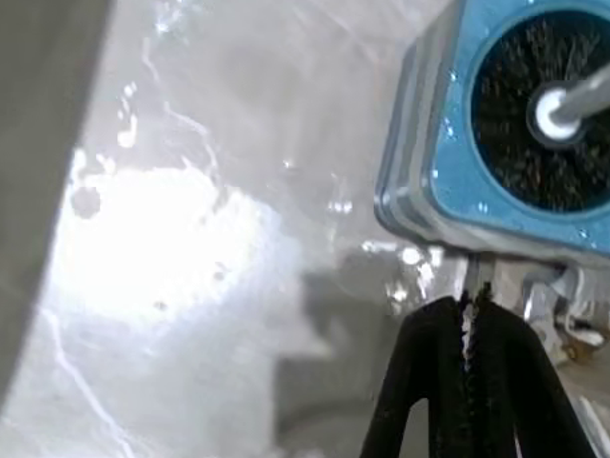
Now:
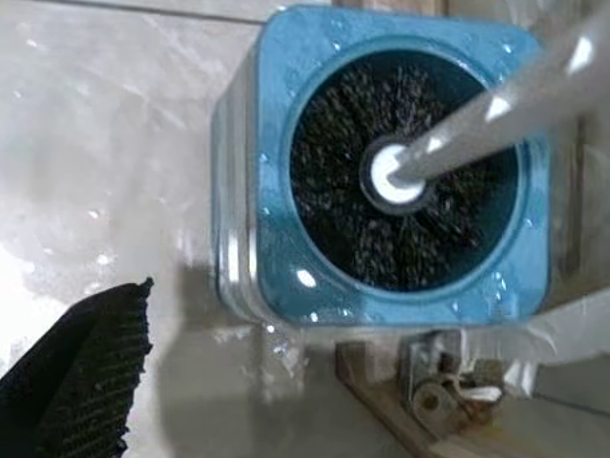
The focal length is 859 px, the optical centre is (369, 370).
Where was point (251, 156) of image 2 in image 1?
[443, 77]
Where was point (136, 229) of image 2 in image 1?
[320, 141]
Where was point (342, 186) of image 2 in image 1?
[510, 117]
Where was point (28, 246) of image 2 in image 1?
[229, 137]
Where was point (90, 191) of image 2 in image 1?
[289, 102]
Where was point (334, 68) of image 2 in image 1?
[525, 16]
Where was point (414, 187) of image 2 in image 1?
[570, 126]
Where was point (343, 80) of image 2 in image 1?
[529, 29]
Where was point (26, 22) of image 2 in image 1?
out of view
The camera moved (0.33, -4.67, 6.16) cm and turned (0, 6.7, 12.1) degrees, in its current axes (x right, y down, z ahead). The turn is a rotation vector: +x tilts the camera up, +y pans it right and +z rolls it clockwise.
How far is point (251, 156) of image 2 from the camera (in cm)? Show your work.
In image 1: (443, 77)
Lens distortion: small
With the camera's turn undone = (443, 77) rotated by (0, -6.7, -12.1) degrees = (280, 78)
Shift in y = 78 - 156 = -78 px
Pixels from centre = 78 - 370 = -292 px
Depth = (focal length · move down - pixels from centre · move ahead) / shift = (859 · (-4.67) - (-292) · 6.16) / (-78) = (-4011.53 - (-1798.72)) / (-78) = -2212.81 / (-78) = 28.4 cm
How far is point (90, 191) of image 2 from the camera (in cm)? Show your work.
In image 1: (289, 102)
Lens distortion: small
With the camera's turn undone = (289, 102) rotated by (0, -6.7, -12.1) degrees = (131, 130)
Shift in y = 130 - 191 = -61 px
Pixels from centre = 130 - 370 = -240 px
Depth = (focal length · move down - pixels from centre · move ahead) / shift = (859 · (-4.67) - (-240) · 6.16) / (-61) = (-4011.53 - (-1478.4)) / (-61) = -2533.13 / (-61) = 41.5 cm
